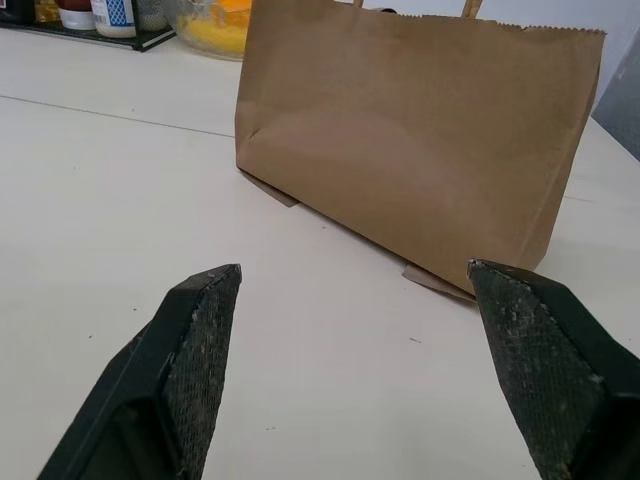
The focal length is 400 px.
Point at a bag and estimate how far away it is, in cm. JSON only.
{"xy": [427, 130], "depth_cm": 21.6}
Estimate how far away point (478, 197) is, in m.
0.21
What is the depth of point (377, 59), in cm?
22.6
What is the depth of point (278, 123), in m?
0.27
